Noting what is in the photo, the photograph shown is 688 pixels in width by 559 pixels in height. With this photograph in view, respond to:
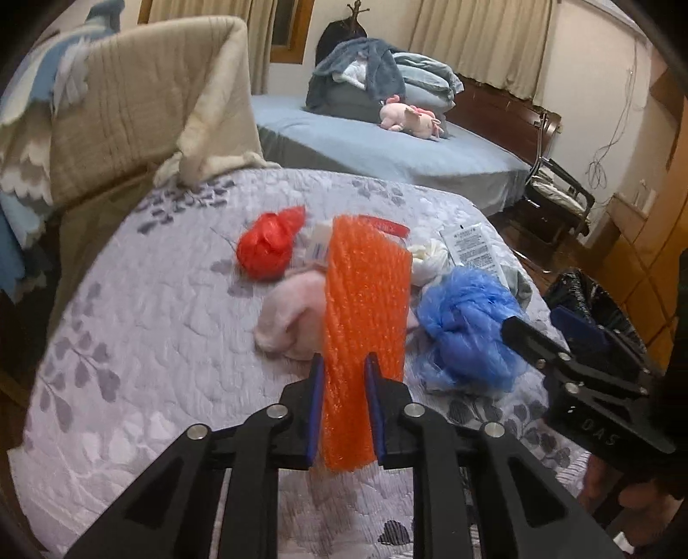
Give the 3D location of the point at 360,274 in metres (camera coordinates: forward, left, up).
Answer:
(0.129, -0.008, 0.009)

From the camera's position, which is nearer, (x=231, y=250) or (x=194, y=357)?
(x=194, y=357)

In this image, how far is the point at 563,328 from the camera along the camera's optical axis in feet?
0.511

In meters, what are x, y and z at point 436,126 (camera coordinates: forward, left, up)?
(1.026, -0.440, 0.796)

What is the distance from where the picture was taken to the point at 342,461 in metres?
0.108

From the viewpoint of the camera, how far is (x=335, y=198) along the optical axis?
0.361 meters

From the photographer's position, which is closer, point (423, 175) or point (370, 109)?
point (423, 175)

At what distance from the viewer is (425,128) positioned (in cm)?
102.9

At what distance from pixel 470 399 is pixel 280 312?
0.159 metres

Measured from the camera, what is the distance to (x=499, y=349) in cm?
15.1

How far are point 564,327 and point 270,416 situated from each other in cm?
21.5

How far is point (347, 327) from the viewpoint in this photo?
121 mm

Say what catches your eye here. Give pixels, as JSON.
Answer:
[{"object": "orange foam net", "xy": [363, 310]}]

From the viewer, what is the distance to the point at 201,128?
0.890 feet

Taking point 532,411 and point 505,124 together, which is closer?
point 532,411

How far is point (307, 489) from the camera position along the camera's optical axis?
0.403 feet

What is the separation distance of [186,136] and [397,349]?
369 millimetres

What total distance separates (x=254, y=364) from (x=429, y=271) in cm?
16.5
